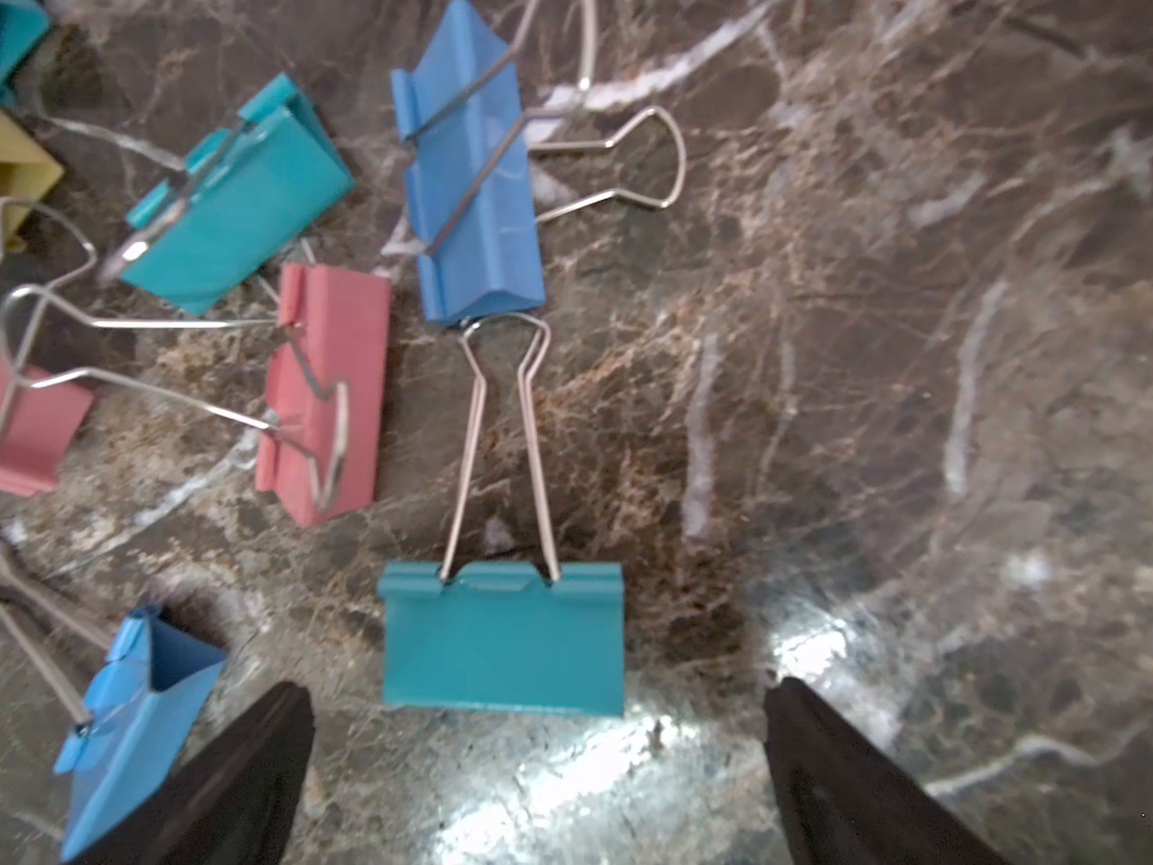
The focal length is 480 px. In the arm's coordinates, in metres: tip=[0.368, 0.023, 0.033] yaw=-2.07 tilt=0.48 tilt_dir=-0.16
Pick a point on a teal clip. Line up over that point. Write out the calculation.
Teal clip: at (504, 635)
Where the gripper would land: (535, 703)
Error right in the image ≈ -0.006 m
Error up in the image ≈ 0.011 m
Image right, in the arm's axes = (cos(yaw), sin(yaw)) = (cos(-2.07), sin(-2.07)) = (-0.479, -0.878)
Image up, in the arm's axes = (-sin(yaw), cos(yaw)) = (0.878, -0.479)
Move = error right × image right + error up × image up = -0.006 × (-0.479, -0.878) + 0.011 × (0.878, -0.479) = (0.013, 0.000) m
New position = tip + move = (0.368, 0.023) + (0.013, 0.000) = (0.381, 0.023) m
Length of the move = √(0.013² + 0.000²) = 0.013 m
Lined up already (within 0.02 m)? 0.013 < 0.02, so yes
